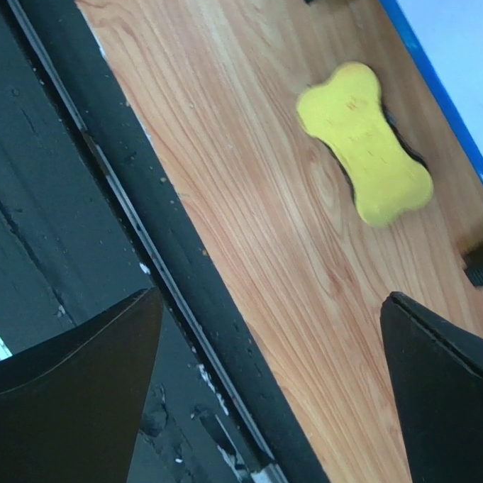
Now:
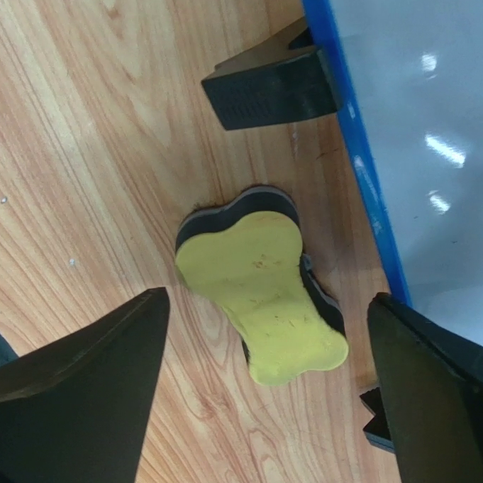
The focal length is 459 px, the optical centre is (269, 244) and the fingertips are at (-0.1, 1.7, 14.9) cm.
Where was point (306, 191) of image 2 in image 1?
[375, 65]
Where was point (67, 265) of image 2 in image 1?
[227, 150]
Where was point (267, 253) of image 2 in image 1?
[356, 95]
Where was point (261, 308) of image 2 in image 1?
[358, 145]
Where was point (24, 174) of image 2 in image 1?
[202, 85]
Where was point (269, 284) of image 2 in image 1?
[361, 123]
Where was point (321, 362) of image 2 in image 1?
[412, 196]
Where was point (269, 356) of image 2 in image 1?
[370, 192]
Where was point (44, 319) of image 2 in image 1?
[214, 198]
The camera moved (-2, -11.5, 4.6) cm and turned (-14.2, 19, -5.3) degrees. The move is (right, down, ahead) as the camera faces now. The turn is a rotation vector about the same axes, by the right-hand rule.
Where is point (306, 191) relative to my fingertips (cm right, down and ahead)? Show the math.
In image 1: (375, 65)
Lens distortion: small
Without the rotation = (375, 65) rotated by (14.2, -19, 5.3) degrees = (248, -71)
Parallax in y = -71 - 191 = -262 px
Pixels from centre = -71 - 244 = -315 px
Depth = (focal length * move down - pixels from centre * move ahead) / parallax = (459 * (-11.5) - (-315) * 4.6) / (-262) = (-5278.5 - (-1449)) / (-262) = -3829.5 / (-262) = 14.6 cm
Right of the camera = (x - centre x) * depth / focal length = (306 - 269) * 14.6 / 459 = 1.2 cm
Down from the camera = (y - centre y) * depth / focal length = (191 - 244) * 14.6 / 459 = -1.7 cm
Offset = (right, down, depth) - fingertips = (1.2, -1.7, 14.6) - (-0.1, 1.7, 14.9) = (1.3, -3.4, -0.3) cm
Is that point where the fingertips would close? no
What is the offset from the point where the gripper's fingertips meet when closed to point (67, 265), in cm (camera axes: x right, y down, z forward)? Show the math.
In image 1: (227, 150)
Lens distortion: small
Without the rotation = (227, 150) rotated by (14.2, -19, 5.3) degrees = (67, -6)
Parallax in y = -6 - 265 = -271 px
Pixels from centre = -6 - 244 = -250 px
Depth = (focal length * move down - pixels from centre * move ahead) / parallax = (459 * (-11.5) - (-250) * 4.6) / (-271) = (-5278.5 - (-1150)) / (-271) = -4128.5 / (-271) = 15.2 cm
Right of the camera = (x - centre x) * depth / focal length = (67 - 269) * 15.2 / 459 = -6.7 cm
Down from the camera = (y - centre y) * depth / focal length = (265 - 244) * 15.2 / 459 = 0.7 cm
Offset = (right, down, depth) - fingertips = (-6.7, 0.7, 15.2) - (-0.1, 1.7, 14.9) = (-6.6, -1.0, 0.3) cm
Is that point where the fingertips would close? no
